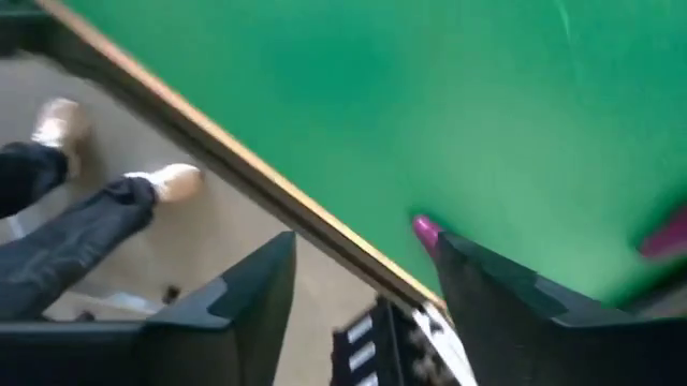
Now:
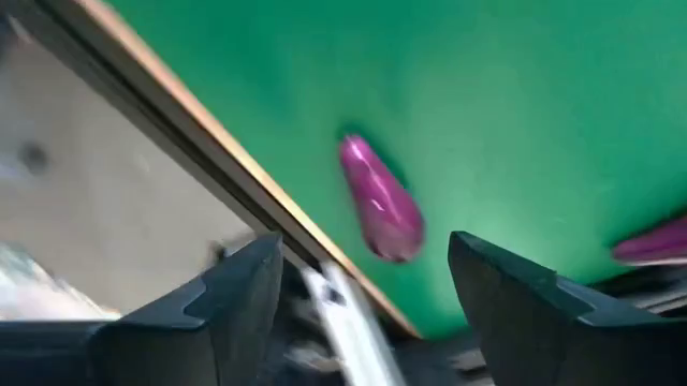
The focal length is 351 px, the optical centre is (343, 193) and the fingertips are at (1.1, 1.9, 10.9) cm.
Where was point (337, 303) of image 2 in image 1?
[439, 332]
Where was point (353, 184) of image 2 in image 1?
[425, 244]
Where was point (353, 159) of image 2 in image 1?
[423, 227]
